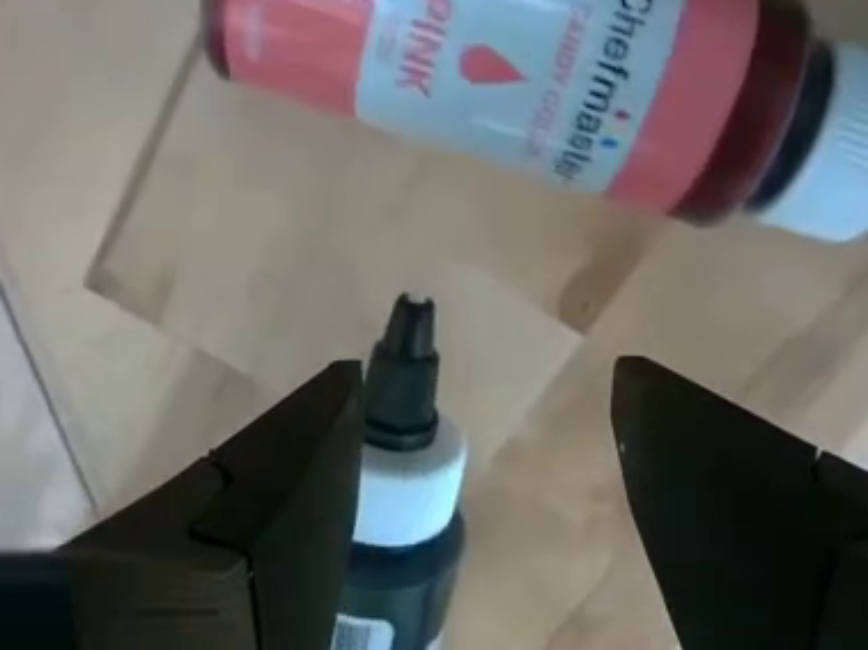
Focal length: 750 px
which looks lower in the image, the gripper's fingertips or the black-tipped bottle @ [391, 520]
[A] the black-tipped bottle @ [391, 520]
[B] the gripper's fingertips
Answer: [A]
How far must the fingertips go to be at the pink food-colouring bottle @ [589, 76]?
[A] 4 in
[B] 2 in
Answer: [B]
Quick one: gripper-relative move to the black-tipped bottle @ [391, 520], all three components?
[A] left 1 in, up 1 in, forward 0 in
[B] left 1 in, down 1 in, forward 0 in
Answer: [B]
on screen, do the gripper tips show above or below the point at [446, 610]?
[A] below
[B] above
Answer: [B]
